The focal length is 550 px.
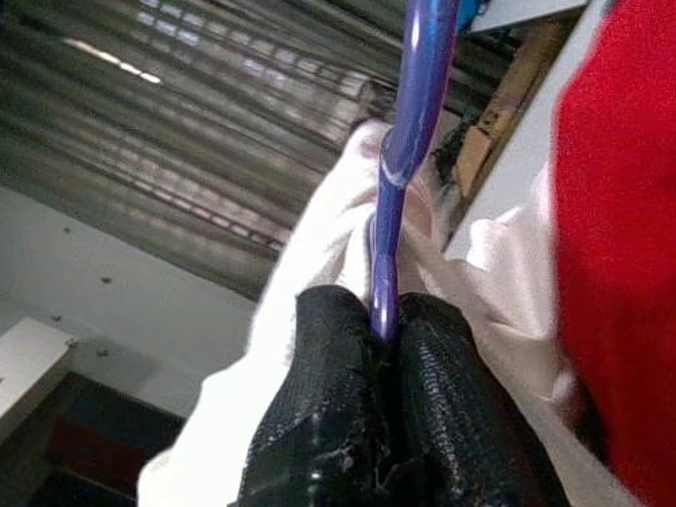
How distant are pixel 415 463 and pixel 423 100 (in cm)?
4.6

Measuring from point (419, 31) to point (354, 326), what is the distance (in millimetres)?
41

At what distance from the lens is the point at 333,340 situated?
0.243ft

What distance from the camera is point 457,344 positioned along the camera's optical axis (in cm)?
7.9

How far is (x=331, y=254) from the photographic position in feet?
0.42

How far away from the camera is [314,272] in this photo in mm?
129

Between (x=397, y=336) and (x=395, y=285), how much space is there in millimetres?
10

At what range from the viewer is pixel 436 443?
0.209 feet

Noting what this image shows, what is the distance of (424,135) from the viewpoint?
0.08 m

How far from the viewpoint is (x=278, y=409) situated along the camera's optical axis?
0.218 ft

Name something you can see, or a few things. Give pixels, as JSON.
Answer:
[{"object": "purple hanger", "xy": [420, 88]}]

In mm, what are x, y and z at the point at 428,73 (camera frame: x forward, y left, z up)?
(71, -12, 23)

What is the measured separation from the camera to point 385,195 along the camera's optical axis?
0.09 metres

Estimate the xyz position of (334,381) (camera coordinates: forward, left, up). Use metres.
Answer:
(0.067, 0.000, -0.016)

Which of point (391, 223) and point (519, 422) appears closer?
point (519, 422)
